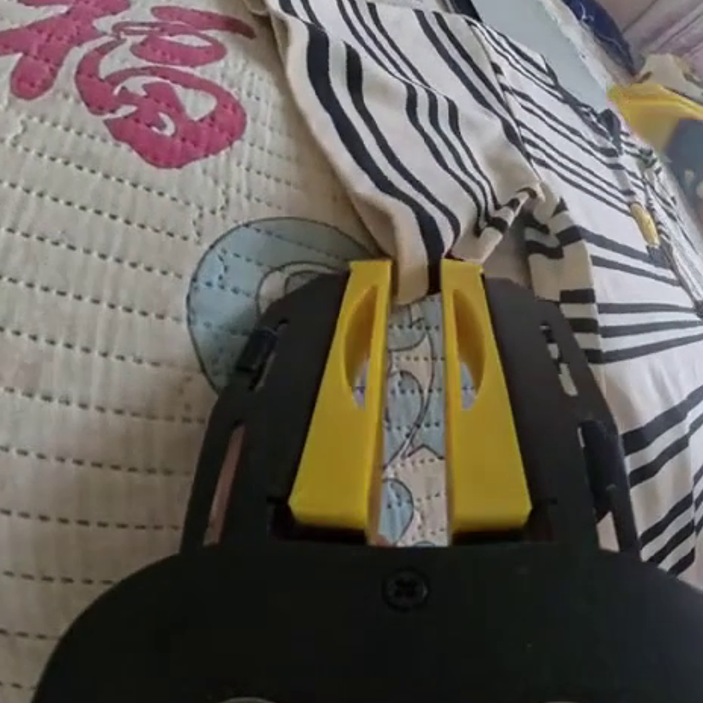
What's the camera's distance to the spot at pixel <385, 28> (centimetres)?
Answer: 25.0 centimetres.
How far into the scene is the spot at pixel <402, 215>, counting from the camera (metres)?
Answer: 0.182 metres.
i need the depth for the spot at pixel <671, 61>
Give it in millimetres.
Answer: 1002 millimetres.
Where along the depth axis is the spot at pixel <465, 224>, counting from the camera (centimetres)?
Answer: 20.5 centimetres.
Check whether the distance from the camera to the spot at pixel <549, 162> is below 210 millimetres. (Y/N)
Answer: N.
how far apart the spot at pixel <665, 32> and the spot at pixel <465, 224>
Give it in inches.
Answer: 99.6 inches.
